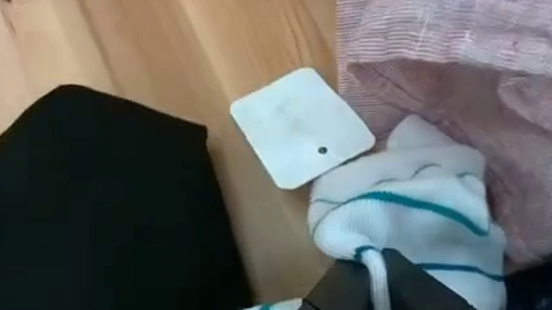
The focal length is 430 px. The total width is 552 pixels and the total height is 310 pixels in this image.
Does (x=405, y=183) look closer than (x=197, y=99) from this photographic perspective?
Yes

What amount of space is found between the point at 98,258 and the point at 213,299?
0.039 meters

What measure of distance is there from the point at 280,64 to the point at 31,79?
9.0 centimetres

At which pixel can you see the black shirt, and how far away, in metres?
(60, 239), 0.146 metres

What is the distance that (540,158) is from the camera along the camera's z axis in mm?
115

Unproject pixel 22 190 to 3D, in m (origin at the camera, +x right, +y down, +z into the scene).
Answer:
(-0.083, 0.012, 0.153)

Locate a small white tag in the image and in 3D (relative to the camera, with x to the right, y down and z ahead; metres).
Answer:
[301, 126], at (0.009, -0.010, 0.148)

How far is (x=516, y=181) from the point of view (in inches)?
4.92

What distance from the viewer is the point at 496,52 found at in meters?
0.100

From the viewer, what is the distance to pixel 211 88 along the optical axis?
0.166 meters

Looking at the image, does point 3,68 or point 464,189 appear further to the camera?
point 3,68

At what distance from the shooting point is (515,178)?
0.410 ft

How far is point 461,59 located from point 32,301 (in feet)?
0.474

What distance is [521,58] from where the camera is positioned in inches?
3.82

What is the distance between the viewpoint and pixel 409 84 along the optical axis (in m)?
0.125

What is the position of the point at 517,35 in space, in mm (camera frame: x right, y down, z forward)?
(57, -28, 97)

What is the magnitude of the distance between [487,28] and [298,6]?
0.293 feet

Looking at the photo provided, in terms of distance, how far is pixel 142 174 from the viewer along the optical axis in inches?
5.91
